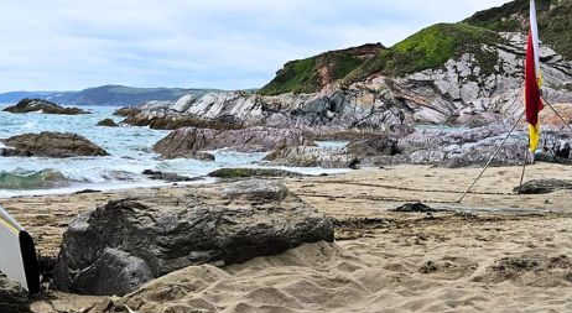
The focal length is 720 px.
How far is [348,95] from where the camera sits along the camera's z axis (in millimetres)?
47746

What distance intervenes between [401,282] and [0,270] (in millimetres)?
2921

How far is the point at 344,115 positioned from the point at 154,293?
42.1 meters

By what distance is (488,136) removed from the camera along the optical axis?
2441 cm

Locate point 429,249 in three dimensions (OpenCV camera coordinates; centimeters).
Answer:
(130, 84, 659)

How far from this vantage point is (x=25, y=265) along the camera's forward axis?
5159 millimetres

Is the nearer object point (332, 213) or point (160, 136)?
point (332, 213)

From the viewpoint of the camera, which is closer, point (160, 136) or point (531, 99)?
point (531, 99)

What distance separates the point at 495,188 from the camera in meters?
12.8

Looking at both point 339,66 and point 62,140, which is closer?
point 62,140

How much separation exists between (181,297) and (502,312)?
2031 millimetres

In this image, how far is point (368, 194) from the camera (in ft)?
40.7

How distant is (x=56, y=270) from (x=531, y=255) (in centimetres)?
385

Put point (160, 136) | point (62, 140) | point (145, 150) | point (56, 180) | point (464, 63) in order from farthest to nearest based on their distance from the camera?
point (464, 63), point (160, 136), point (145, 150), point (62, 140), point (56, 180)

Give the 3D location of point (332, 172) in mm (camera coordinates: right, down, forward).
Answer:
(1222, 425, 19105)

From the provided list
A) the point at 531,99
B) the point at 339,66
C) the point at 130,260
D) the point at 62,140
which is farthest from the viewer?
the point at 339,66

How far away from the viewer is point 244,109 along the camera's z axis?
5046 cm

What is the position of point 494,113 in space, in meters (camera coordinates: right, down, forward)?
(14.01, -2.91, 48.84)

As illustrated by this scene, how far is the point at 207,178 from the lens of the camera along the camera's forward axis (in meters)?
17.2

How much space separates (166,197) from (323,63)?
71.6 m

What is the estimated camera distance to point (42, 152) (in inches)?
867

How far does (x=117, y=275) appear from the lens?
513 centimetres

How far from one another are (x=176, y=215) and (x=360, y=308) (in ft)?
5.34
